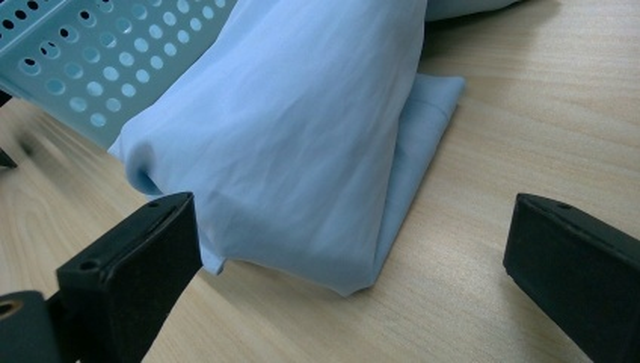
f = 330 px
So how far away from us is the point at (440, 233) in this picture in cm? 12.1 centimetres
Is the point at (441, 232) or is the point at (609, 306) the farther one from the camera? the point at (441, 232)
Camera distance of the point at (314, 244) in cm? 10.2 centimetres
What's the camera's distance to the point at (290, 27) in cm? 10.8 centimetres
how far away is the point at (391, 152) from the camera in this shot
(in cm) 11.3 centimetres
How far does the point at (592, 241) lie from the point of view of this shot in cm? 6.4 centimetres
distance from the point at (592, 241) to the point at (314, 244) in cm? 6.8 centimetres
